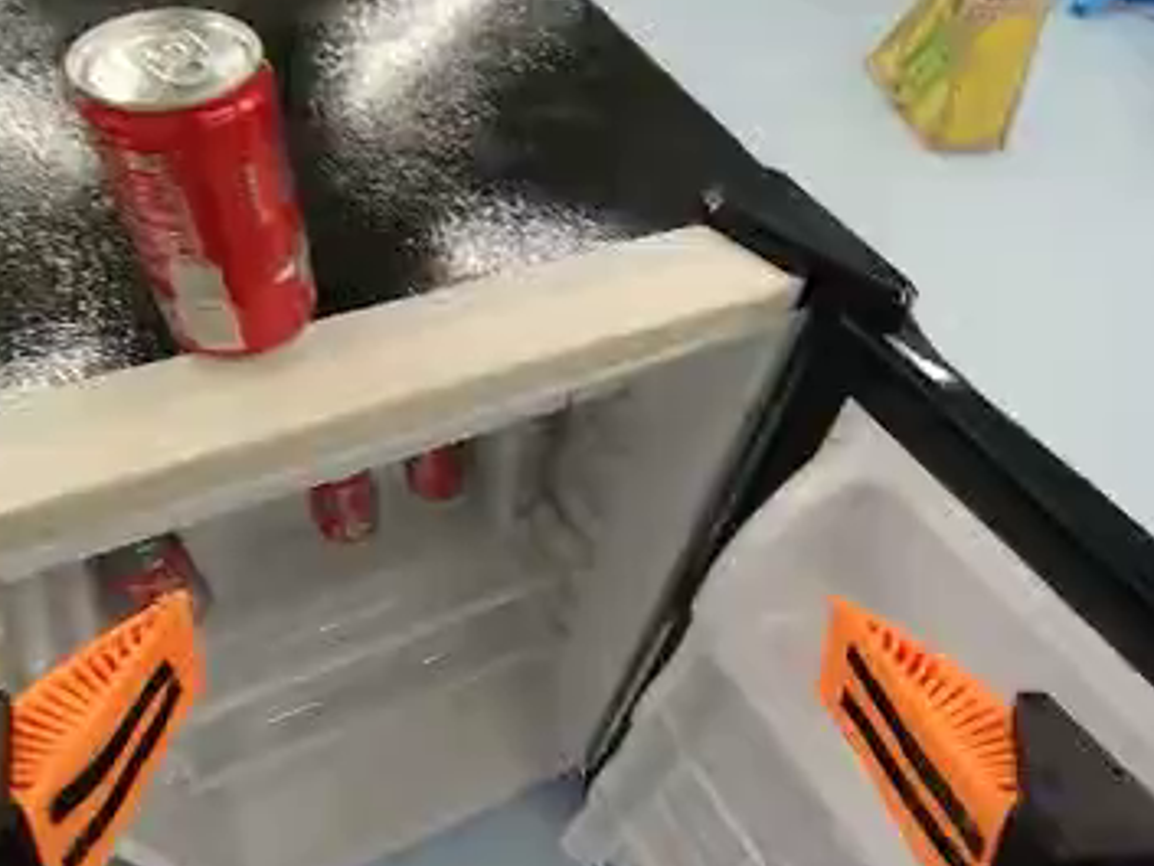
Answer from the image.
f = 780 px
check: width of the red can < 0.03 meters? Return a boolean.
False
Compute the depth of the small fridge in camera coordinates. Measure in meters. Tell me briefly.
Its depth is about 0.283 meters.
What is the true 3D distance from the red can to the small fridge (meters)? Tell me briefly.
Around 0.069 meters, point to point.
